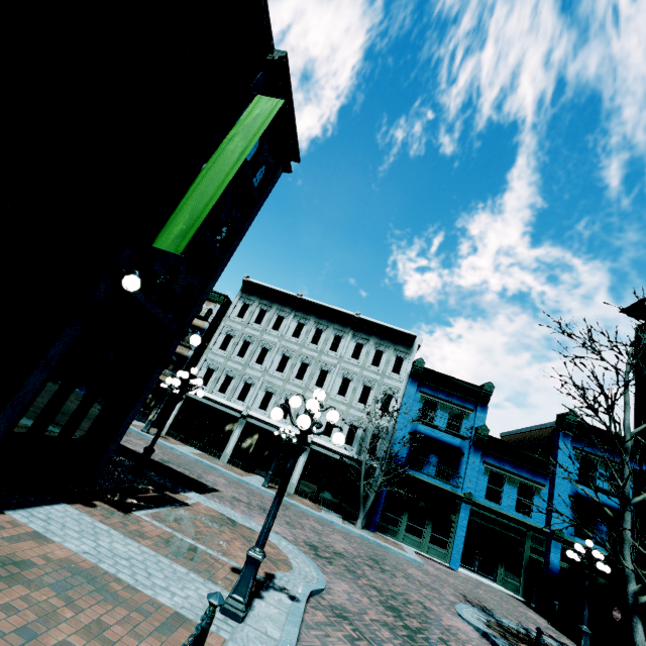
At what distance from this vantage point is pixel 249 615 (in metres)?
5.12

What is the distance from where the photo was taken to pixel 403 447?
2167 centimetres

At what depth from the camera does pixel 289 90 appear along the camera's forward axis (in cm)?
984

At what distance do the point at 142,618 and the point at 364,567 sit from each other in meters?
9.54

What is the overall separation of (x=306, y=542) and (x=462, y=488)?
43.6ft

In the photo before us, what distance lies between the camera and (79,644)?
333cm

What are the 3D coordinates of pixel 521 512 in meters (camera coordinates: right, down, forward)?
(12.26, 11.70, 19.97)

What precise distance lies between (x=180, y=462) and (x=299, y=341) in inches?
478

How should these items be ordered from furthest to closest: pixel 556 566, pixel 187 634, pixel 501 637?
1. pixel 556 566
2. pixel 501 637
3. pixel 187 634

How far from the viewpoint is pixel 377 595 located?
9094 mm

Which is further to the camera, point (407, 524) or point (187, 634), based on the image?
point (407, 524)

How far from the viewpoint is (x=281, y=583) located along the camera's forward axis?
22.2 feet

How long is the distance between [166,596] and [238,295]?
24009 mm

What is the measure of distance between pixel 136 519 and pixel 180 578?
2369 mm

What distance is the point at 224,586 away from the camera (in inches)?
225

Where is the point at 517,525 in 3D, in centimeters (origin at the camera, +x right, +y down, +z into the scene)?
(1166, 1215, 1939)

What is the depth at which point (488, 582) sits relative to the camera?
18.4 meters

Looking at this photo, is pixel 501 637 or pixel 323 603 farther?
pixel 501 637

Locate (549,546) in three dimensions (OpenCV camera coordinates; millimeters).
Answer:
(13319, 13141, 18984)

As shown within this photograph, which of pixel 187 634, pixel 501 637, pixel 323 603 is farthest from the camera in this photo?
pixel 501 637

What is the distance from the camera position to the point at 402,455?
2147 centimetres

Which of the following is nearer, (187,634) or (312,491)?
(187,634)

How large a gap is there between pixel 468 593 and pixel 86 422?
17.2 meters
